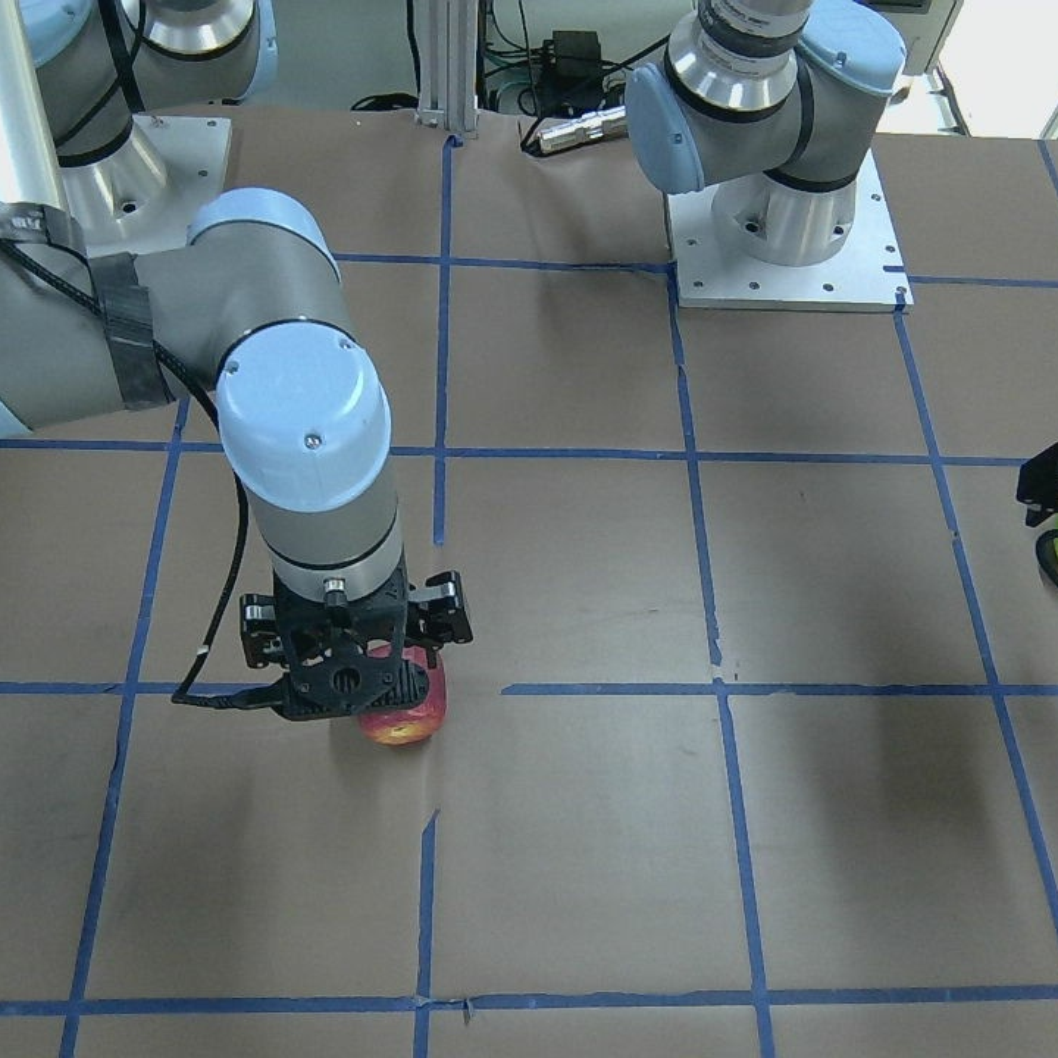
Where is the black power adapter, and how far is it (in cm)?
(570, 81), 224.3 cm
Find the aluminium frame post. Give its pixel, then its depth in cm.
(448, 30), 108.8 cm
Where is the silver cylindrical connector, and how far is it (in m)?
(597, 125), 1.174 m
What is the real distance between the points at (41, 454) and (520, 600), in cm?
46.5
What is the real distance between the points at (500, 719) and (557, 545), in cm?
17.6
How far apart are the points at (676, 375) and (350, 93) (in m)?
1.567
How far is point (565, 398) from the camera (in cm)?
101.3
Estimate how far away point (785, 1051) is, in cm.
73.3
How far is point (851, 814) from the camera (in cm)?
82.0
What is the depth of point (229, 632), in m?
0.871
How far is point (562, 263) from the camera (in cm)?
109.9
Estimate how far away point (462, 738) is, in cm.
83.1
